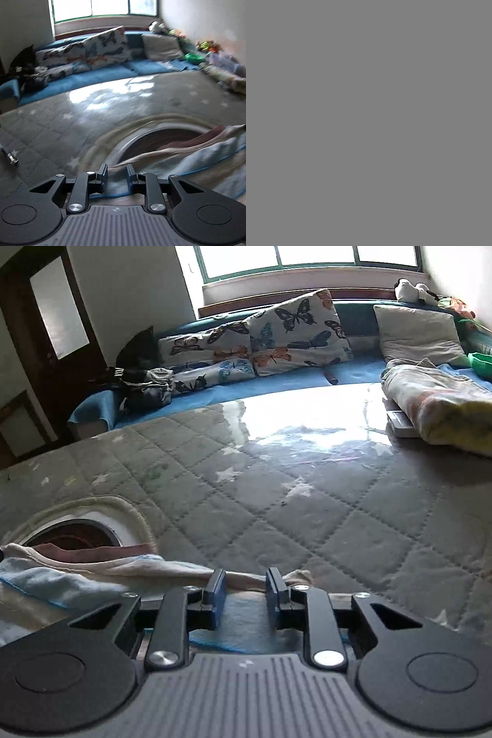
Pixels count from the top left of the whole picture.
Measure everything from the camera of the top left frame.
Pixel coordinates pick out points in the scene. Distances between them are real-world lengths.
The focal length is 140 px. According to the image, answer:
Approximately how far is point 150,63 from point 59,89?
1.071 meters

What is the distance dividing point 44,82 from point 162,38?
1.629 meters

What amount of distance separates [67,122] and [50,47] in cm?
161.4

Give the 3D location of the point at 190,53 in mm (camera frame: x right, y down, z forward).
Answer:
(1026, -1064, 1766)

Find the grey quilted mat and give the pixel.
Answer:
(55, 128)

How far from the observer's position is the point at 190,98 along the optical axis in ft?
1.114

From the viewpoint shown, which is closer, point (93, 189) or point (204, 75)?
point (93, 189)

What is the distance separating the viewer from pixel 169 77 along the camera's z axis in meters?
0.437

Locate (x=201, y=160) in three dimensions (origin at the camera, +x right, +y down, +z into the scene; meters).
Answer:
(0.114, 0.052, 0.176)

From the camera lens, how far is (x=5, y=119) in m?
0.287

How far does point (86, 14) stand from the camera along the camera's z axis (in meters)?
1.886

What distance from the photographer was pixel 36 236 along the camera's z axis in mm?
33

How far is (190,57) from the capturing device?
5.174 ft

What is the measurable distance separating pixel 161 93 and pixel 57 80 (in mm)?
1234

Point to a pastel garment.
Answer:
(201, 153)

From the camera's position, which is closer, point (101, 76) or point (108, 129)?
point (108, 129)

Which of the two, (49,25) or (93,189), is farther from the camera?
(49,25)

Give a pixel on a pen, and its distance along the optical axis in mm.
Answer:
(4,151), 194 mm

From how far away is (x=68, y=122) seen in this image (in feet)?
0.880

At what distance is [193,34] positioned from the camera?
1763 millimetres
